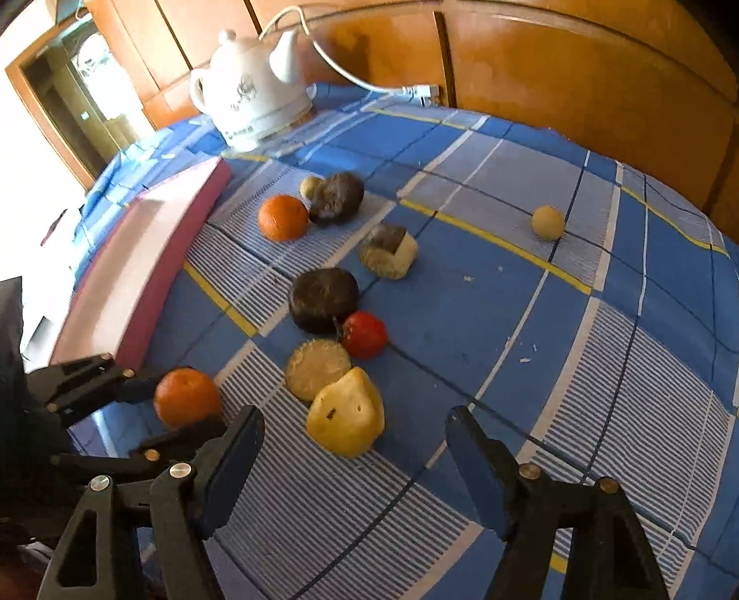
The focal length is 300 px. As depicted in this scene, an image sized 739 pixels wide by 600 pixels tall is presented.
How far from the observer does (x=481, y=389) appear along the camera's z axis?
14.8cm

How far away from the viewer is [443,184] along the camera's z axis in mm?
245

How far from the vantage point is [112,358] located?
14.9cm

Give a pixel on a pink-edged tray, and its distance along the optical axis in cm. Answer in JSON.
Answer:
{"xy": [163, 248], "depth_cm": 22.4}

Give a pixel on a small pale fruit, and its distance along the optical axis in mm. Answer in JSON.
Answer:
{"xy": [311, 186], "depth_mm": 244}

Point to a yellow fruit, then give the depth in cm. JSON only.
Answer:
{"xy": [346, 419], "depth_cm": 10.9}

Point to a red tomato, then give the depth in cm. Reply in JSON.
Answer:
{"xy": [364, 334], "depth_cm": 15.6}

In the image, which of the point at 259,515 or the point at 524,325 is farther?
the point at 524,325

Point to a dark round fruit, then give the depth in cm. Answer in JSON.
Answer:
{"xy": [335, 198], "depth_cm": 22.0}

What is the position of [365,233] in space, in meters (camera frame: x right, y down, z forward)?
(-0.003, -0.051, 0.227)

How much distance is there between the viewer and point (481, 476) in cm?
7.3

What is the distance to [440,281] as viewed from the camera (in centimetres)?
19.1

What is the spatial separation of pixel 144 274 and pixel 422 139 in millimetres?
333

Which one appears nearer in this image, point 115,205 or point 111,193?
point 115,205

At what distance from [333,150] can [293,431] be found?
283 millimetres

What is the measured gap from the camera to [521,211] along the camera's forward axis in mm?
213

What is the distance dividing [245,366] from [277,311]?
4.3cm

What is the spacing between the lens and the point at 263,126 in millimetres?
355

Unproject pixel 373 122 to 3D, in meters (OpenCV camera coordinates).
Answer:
(0.008, -0.223, 0.334)

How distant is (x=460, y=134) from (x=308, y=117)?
23.3 centimetres

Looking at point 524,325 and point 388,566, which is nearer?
point 388,566

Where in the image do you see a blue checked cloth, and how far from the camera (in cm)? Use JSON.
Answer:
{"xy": [607, 328], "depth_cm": 14.8}

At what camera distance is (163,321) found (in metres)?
0.215
